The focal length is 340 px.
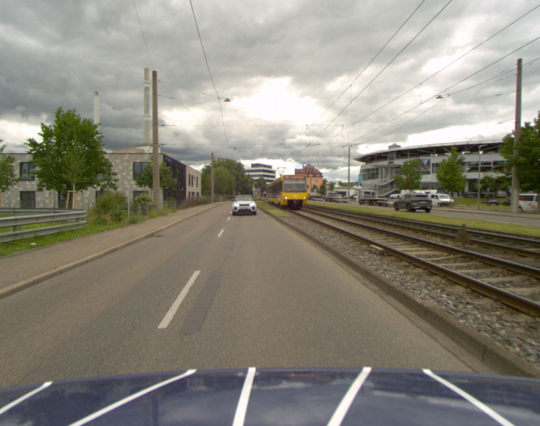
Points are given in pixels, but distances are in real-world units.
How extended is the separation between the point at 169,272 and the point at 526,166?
32163mm

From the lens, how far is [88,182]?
2543 centimetres

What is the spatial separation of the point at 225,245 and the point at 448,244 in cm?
750

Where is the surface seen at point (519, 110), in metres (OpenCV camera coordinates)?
(20.59, -8.62, 29.15)

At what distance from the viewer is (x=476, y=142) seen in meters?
74.3

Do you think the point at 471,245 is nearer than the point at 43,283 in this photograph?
No

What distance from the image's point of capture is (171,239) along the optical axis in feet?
45.4

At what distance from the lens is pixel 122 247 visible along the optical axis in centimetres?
1097

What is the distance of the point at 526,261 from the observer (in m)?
8.51

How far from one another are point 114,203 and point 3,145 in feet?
23.0

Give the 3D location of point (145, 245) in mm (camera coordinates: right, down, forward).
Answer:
(-4549, 1153, 12121)

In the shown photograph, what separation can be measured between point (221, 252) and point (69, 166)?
20.2m

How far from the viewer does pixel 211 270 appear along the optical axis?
7.65 meters

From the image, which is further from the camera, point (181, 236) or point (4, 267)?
point (181, 236)

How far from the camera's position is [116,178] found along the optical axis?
36.6 metres

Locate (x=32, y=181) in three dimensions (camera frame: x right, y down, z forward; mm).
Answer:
(-31672, -4225, 43297)

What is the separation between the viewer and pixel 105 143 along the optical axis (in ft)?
85.9

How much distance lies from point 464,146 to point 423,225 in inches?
2850

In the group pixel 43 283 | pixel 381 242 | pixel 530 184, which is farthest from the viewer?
pixel 530 184

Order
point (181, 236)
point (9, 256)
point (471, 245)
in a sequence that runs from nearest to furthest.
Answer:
point (9, 256) < point (471, 245) < point (181, 236)

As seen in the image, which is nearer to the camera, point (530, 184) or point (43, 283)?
point (43, 283)

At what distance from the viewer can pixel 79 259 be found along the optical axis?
8.84 metres

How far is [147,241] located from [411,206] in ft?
77.0
